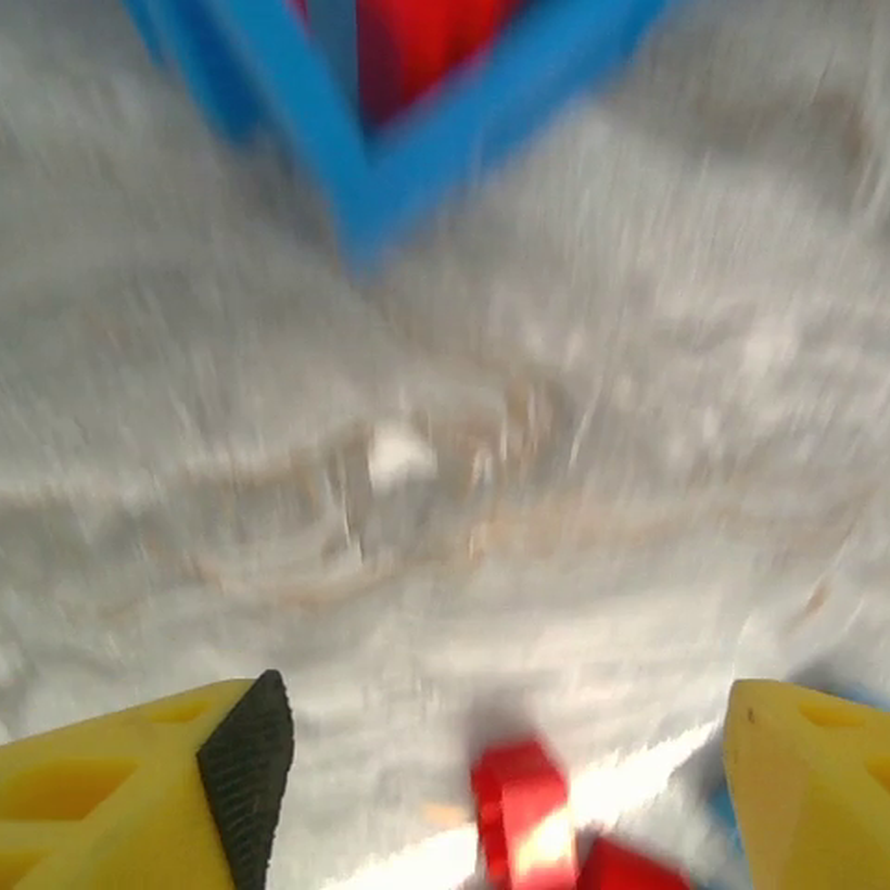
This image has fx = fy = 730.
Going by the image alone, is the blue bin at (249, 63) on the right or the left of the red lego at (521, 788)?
left

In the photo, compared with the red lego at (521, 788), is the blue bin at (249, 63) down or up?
up

